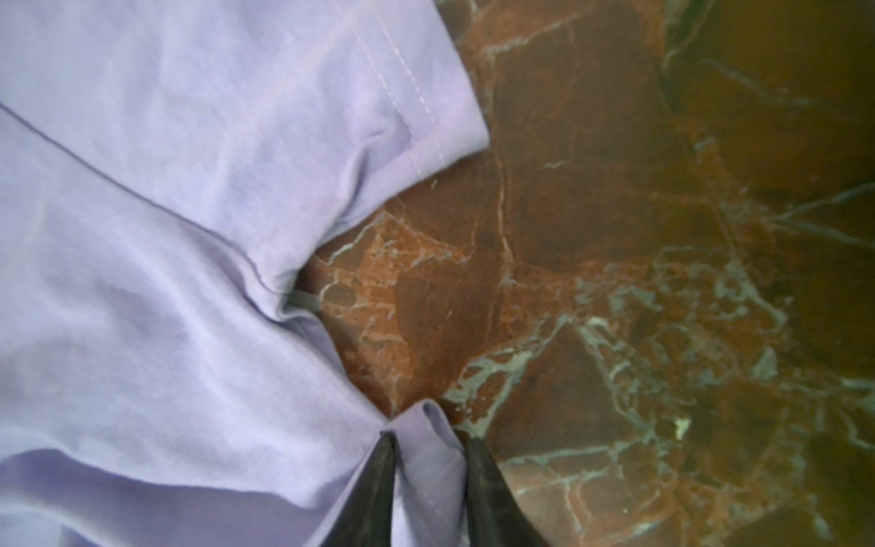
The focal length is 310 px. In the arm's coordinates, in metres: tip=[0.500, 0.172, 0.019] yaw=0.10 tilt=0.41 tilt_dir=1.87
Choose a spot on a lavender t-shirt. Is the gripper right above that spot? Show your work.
Lavender t-shirt: pixel (211, 130)
Where the gripper would land: (424, 450)
Gap right in the picture ≈ -0.062 m
Gap up in the picture ≈ 0.091 m
Picture right, in the arm's axes = (cos(yaw), sin(yaw)) = (cos(0.10), sin(0.10)) = (0.995, 0.100)
Picture up, in the arm's axes = (-sin(yaw), cos(yaw)) = (-0.100, 0.995)
Move = gap right · picture right + gap up · picture up = -0.062 · (0.995, 0.100) + 0.091 · (-0.100, 0.995) = (-0.071, 0.084) m
Target = tip + move = (0.500, 0.172) + (-0.071, 0.084) = (0.429, 0.256) m
Distance to move = √((-0.071)² + 0.084²) = 0.110 m
Lined up (within 0.02 m)? 0.110 ≥ 0.02, so no
